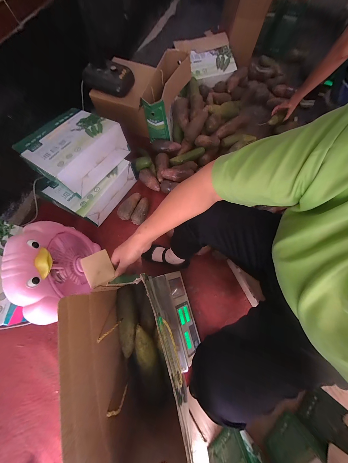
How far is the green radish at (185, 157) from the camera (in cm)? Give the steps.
Edges: (170, 164), (205, 150)
Actual span ≈ 21.2 cm
Apparent span = √((205 − 170)² + (164 − 150)²) = 38 px
Focal length ≈ 150 px
Distance = focal length × actual span ÷ apparent span = 150 × 21.2 ÷ 38 = 83.7 cm
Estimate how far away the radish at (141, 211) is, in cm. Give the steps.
Edges: (147, 198), (133, 224)
Actual span ≈ 15.1 cm
Apparent span = √((147 − 133)² + (224 − 198)²) = 30 px
Distance = focal length × actual span ÷ apparent span = 150 × 15.1 ÷ 30 = 75.5 cm
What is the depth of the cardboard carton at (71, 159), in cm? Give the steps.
Edges: (46, 177), (107, 118)
Actual span ≈ 39.2 cm
Apparent span = √((107 − 46)² + (177 − 118)²) = 85 px
Distance = focal length × actual span ÷ apparent span = 150 × 39.2 ÷ 85 = 69.2 cm
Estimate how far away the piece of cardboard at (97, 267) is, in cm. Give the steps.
Edges: (92, 254), (105, 285)
Actual span ≈ 8.1 cm
Apparent span = √((105 − 92)² + (285 − 254)²) = 34 px
Distance = focal length × actual span ÷ apparent span = 150 × 8.1 ÷ 34 = 35.7 cm
